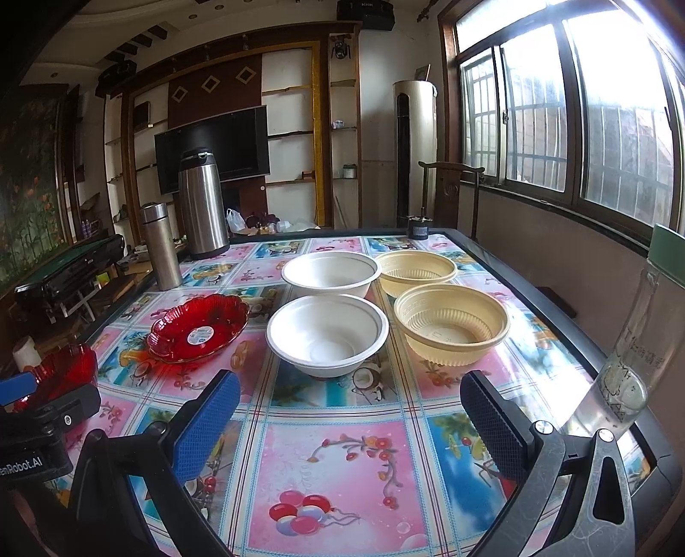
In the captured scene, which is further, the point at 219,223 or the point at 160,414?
the point at 219,223

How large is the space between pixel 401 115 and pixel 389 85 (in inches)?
19.53

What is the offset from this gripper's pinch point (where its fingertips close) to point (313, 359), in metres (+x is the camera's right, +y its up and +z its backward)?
(-0.043, -0.037, -0.163)

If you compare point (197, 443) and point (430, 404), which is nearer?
point (197, 443)

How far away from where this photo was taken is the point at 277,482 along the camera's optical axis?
6.38 inches

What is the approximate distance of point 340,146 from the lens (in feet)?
6.894

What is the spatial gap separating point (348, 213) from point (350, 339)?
2.234 meters

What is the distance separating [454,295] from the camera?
1.131ft

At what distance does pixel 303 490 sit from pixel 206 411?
13.7 cm

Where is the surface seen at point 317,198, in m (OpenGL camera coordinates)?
(-0.301, 0.904, -2.338)

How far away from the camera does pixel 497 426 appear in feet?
0.223

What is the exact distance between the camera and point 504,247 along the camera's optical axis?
4.544 feet

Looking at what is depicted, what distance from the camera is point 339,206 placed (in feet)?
7.764

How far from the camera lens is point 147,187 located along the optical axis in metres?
2.082

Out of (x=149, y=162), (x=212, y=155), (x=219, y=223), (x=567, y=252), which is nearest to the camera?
(x=212, y=155)

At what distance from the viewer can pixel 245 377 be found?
26.6cm

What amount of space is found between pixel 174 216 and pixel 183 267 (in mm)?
2383

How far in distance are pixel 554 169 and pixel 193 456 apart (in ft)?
5.672

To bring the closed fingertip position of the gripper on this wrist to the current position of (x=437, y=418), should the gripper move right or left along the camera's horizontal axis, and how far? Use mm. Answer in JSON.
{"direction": "right", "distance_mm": 80}

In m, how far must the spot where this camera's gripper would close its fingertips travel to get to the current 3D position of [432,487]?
0.129

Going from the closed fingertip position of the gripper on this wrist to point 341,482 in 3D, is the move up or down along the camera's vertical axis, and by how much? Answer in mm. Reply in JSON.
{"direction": "down", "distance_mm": 107}

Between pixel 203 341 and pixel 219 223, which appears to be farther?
pixel 219 223

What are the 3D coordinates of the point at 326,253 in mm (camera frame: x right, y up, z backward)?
(-41, 73, -451)

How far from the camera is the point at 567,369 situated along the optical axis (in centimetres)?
23.7

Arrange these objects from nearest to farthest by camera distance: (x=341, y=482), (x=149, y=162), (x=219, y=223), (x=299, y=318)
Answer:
1. (x=341, y=482)
2. (x=299, y=318)
3. (x=219, y=223)
4. (x=149, y=162)

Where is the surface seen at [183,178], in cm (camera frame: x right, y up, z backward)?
(-43.4, 30.6, -53.9)

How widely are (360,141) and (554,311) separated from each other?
85.42 inches
